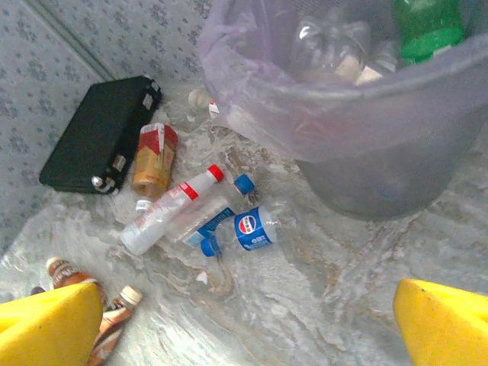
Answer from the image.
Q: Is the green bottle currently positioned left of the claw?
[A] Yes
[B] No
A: B
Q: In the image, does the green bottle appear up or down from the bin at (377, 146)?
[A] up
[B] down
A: A
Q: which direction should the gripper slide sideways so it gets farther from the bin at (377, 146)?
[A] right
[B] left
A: B
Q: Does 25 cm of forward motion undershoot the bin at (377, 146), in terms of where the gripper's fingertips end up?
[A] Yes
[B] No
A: B
